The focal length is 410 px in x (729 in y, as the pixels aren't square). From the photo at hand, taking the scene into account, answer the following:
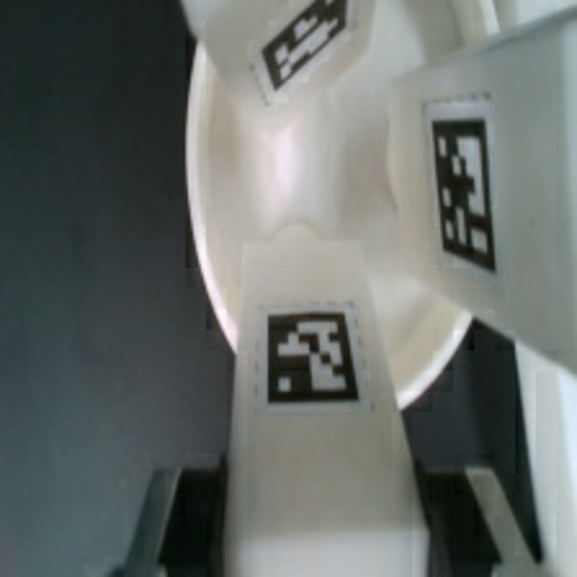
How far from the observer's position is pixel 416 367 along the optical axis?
0.488ft

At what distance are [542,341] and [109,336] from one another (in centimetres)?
15.5

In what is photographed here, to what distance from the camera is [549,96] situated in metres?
0.072

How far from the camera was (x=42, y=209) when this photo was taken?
163 mm

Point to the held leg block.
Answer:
(320,361)

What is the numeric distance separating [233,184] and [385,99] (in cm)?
5.9

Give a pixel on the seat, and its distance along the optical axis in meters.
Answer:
(258, 181), 0.154 meters

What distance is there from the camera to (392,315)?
0.160m

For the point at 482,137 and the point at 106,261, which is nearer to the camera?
the point at 482,137

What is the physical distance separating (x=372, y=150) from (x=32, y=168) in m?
0.133

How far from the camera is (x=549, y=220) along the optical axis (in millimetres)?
77

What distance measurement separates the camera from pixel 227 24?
74 mm

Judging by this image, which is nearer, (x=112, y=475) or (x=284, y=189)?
(x=284, y=189)

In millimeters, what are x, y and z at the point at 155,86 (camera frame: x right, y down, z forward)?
(-52, -43, 157)

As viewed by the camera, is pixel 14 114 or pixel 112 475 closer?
pixel 14 114

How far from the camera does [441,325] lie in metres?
0.149

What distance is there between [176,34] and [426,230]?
0.100 metres

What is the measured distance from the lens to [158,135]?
15.9cm

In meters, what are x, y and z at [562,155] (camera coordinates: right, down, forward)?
(0.047, -0.013, 0.071)
